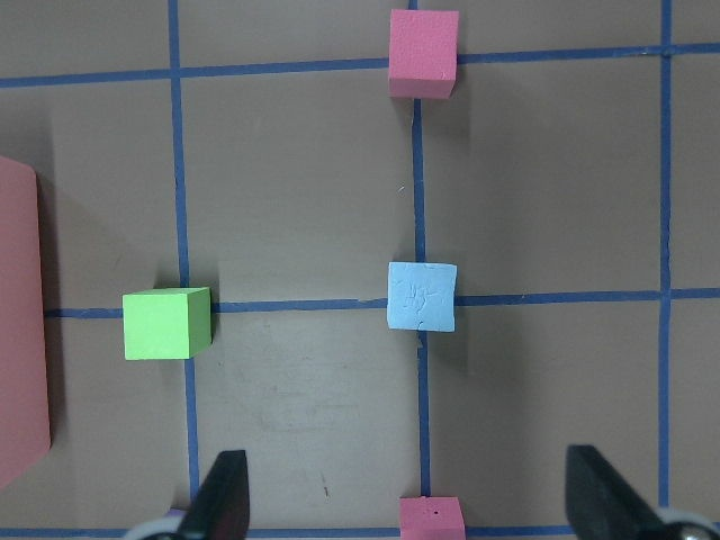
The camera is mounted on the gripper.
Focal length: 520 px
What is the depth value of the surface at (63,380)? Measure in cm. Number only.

54.6

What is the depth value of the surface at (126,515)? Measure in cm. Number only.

55.0

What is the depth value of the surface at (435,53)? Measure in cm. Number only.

45.5

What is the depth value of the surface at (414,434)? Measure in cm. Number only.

53.2

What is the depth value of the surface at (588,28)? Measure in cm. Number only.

50.5

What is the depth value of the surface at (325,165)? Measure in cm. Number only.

52.3

